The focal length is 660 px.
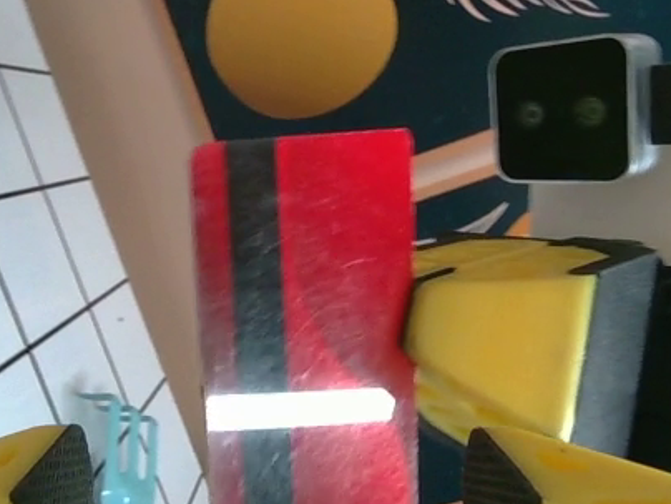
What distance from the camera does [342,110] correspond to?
2.077ft

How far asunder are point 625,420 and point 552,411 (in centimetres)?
3.8

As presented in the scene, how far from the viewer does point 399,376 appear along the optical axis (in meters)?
0.135

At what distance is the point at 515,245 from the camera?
18.5cm

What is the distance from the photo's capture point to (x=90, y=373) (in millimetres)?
478

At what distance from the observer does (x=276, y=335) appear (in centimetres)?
11.2

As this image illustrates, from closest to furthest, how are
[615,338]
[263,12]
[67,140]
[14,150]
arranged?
[615,338], [14,150], [67,140], [263,12]

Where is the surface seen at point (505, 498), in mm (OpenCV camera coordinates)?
(20, 30, 83)

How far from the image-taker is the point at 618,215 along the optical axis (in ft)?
0.692

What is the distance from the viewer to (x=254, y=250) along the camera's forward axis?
0.106 m

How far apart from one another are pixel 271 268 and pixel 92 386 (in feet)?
1.358

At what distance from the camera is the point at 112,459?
42.5 centimetres

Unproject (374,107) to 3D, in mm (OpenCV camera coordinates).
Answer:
(37, -139, 633)

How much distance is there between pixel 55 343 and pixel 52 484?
1.311 ft

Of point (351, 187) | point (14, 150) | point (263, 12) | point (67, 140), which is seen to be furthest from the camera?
point (263, 12)

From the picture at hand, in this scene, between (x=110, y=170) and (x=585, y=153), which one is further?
(x=110, y=170)

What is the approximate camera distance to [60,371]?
44.0cm

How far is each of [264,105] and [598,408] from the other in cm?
52.9

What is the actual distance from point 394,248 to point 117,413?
370 mm

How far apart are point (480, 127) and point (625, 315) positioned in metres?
0.502

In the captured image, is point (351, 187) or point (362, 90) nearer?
point (351, 187)

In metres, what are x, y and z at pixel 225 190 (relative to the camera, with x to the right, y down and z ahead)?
(-0.017, -0.010, 0.101)
